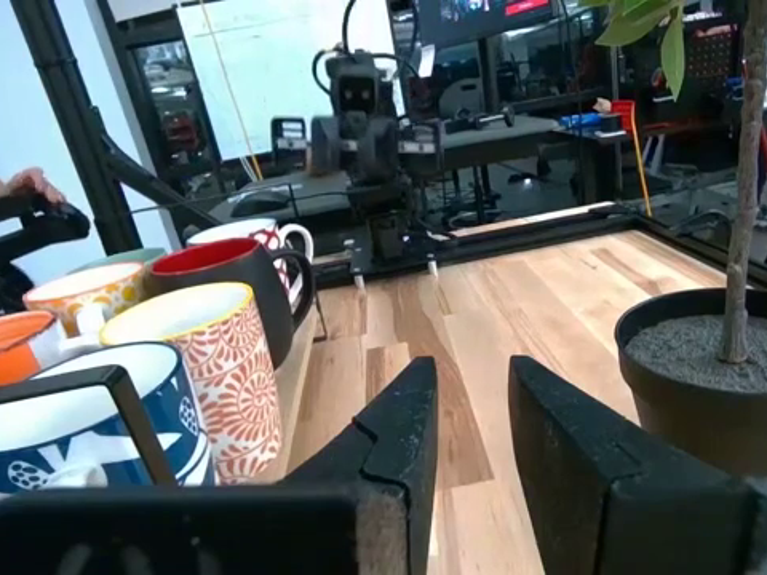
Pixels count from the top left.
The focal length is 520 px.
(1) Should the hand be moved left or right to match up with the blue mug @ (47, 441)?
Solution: Left
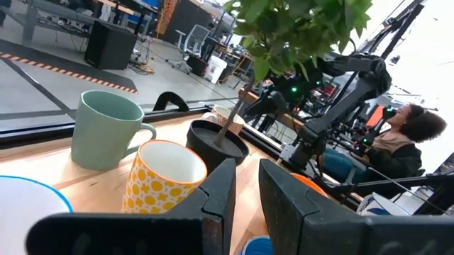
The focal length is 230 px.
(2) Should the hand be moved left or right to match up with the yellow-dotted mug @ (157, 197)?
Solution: Left
